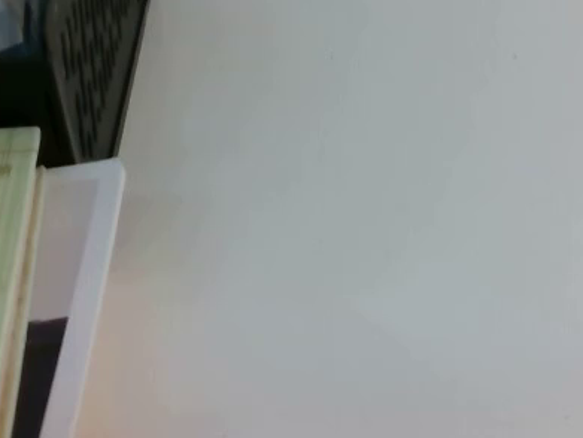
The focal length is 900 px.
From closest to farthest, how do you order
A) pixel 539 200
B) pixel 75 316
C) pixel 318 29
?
pixel 75 316
pixel 539 200
pixel 318 29

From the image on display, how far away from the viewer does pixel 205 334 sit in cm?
34.3

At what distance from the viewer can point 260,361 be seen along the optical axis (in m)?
0.33

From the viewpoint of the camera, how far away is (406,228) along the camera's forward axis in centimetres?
38.7

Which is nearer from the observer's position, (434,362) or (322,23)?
(434,362)

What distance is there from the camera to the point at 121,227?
0.39m

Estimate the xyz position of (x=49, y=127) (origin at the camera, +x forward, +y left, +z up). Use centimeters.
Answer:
(34.0, 9.0, 3.4)

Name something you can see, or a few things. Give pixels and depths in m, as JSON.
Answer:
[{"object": "white book", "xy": [67, 334], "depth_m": 0.281}]

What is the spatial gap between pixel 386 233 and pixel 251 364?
0.09m

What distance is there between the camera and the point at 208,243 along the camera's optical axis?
0.38m

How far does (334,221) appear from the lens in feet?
1.28

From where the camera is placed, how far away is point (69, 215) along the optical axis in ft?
1.06

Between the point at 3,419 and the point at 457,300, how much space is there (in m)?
0.18

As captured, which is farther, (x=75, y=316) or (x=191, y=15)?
(x=191, y=15)

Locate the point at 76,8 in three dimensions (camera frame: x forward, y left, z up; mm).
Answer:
(370, 87, 85)

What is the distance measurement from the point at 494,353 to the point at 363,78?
0.20 m

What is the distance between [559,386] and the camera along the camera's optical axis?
320mm

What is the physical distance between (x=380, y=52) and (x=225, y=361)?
23.4 cm
